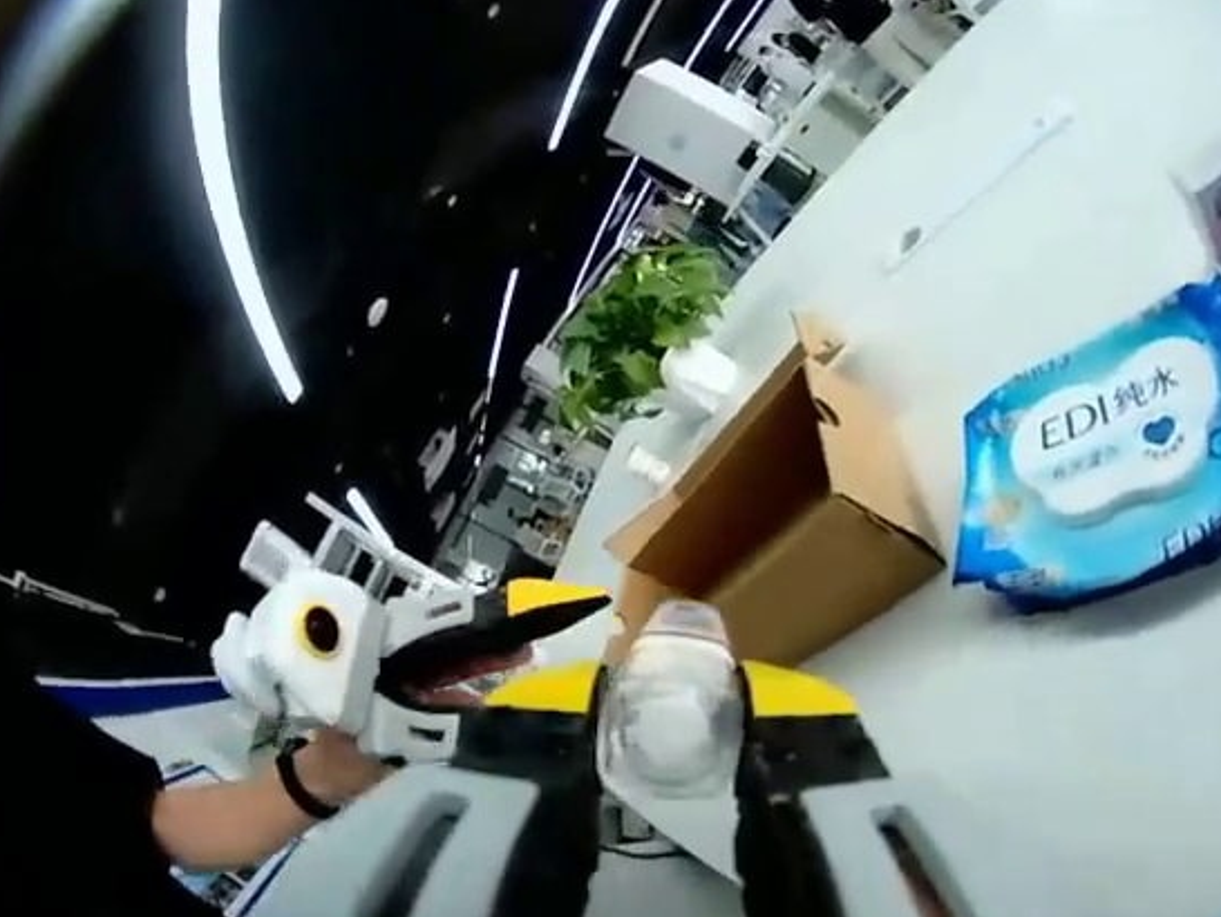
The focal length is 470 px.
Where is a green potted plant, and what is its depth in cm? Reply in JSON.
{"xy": [651, 312], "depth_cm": 72.8}
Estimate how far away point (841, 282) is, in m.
0.572
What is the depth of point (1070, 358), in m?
0.162
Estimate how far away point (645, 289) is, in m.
0.704
